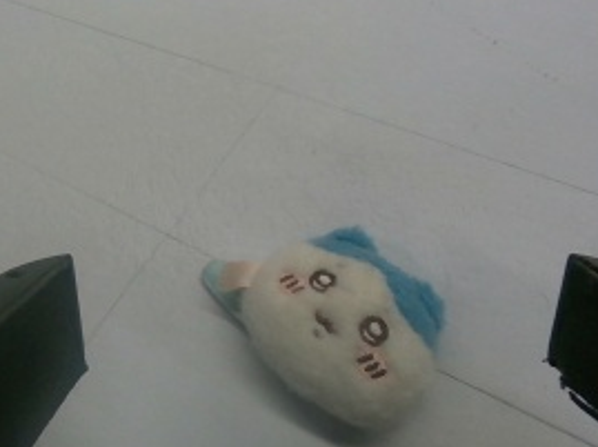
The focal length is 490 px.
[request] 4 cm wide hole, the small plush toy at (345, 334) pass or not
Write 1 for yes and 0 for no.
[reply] 0
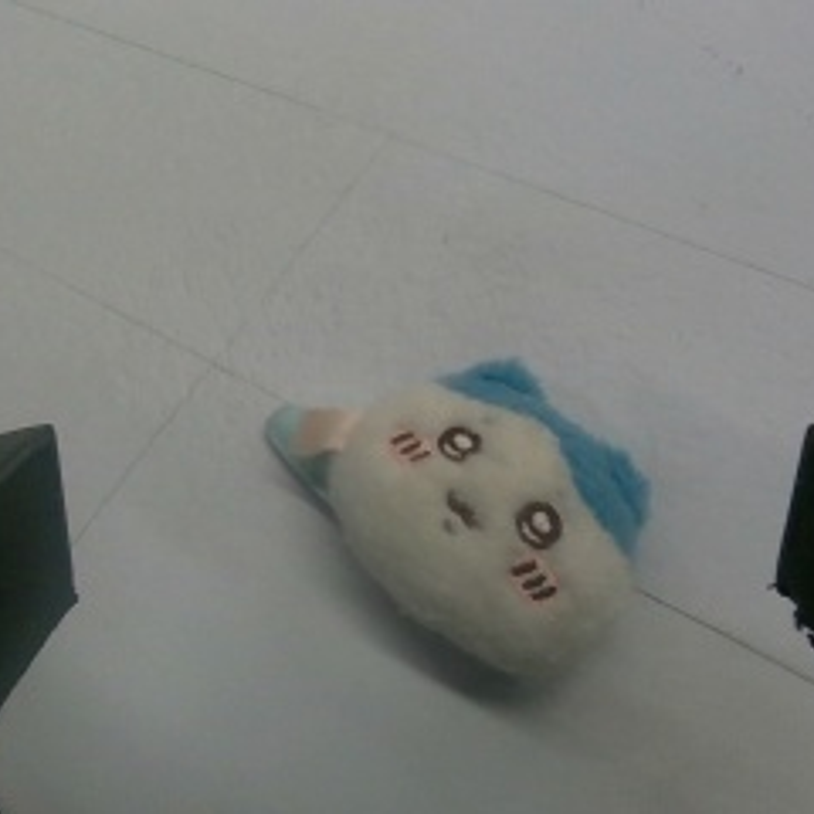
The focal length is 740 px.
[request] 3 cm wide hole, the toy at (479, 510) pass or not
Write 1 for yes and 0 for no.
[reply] 0
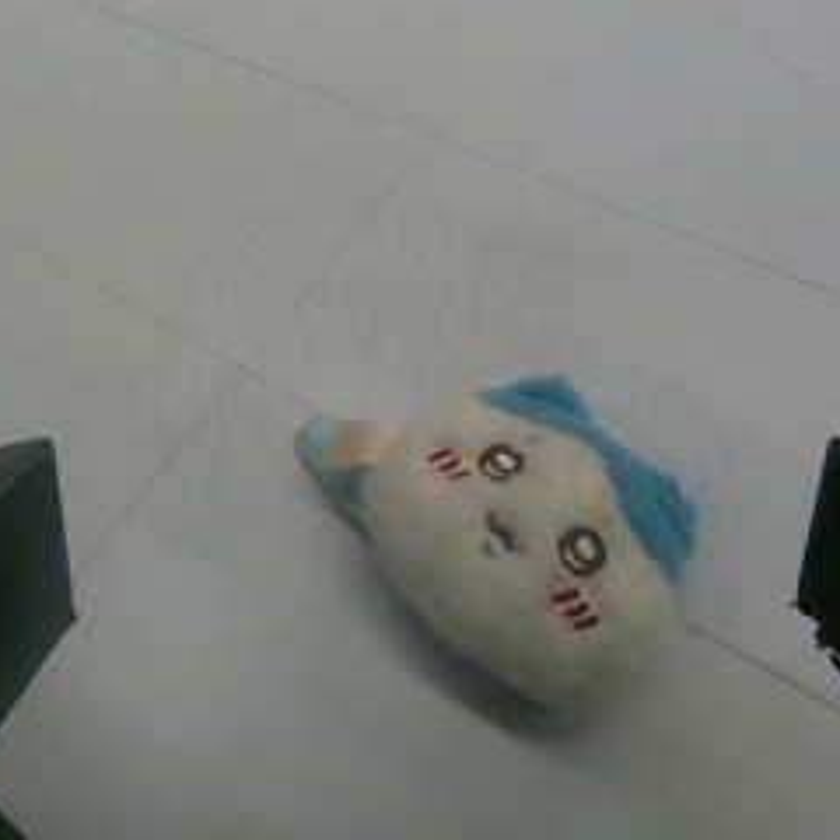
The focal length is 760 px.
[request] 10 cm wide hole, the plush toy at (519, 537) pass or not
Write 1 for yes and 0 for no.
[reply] 1
